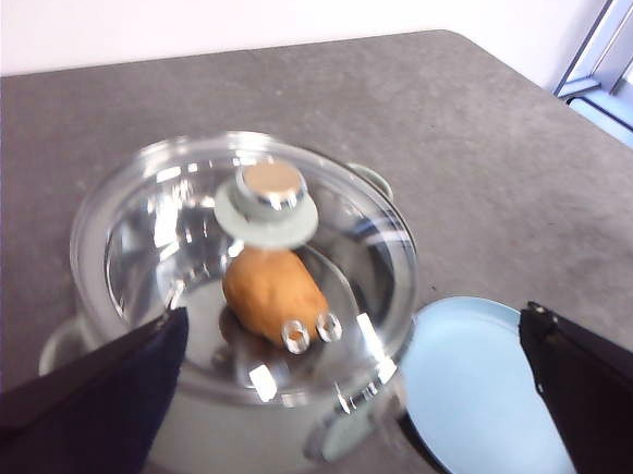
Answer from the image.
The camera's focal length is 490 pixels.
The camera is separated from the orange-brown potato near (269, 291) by 375 millimetres.
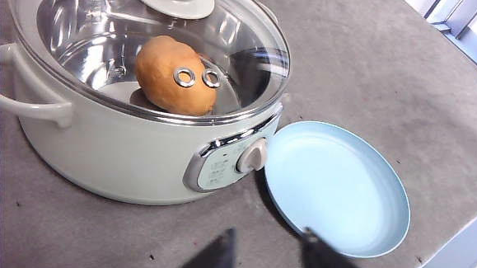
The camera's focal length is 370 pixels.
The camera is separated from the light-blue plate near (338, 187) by 479 millimetres.
